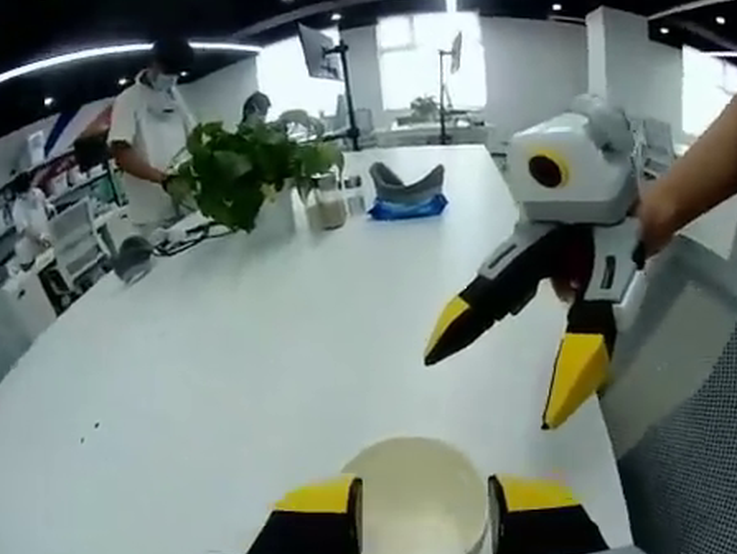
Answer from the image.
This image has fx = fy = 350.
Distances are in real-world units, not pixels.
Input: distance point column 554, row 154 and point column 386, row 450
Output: 0.187m.
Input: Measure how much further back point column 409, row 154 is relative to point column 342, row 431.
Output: 1.370m.
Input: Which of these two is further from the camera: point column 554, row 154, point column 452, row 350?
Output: Point column 452, row 350.
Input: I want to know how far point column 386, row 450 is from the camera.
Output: 0.157m.
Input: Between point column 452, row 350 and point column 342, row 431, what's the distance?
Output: 0.147m.
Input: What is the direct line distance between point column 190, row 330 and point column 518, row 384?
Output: 0.485m.
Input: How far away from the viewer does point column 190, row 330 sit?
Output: 0.513m.
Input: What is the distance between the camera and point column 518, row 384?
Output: 0.316m.
